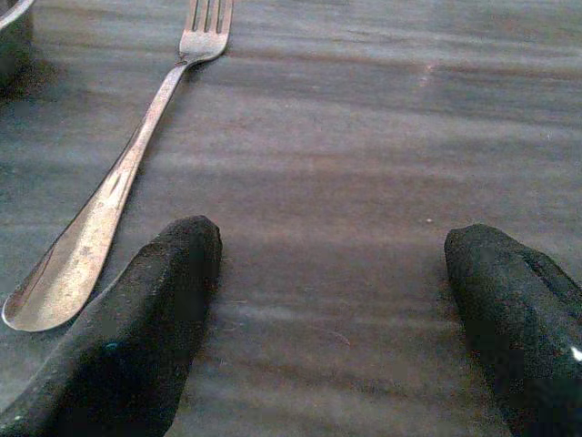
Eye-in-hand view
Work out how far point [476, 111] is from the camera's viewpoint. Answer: About 14.6 centimeters from the camera.
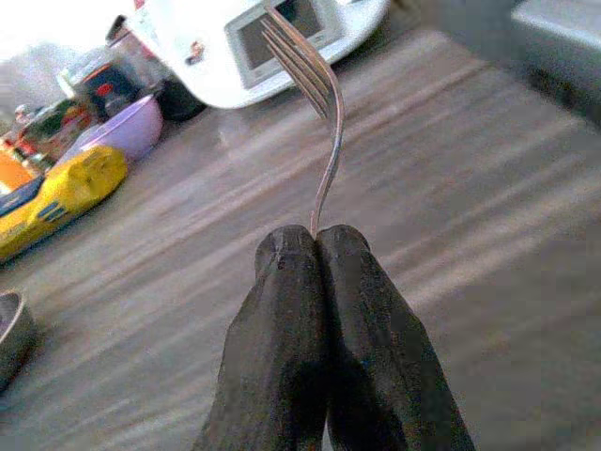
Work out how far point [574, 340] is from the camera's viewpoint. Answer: About 10.8 centimeters from the camera.
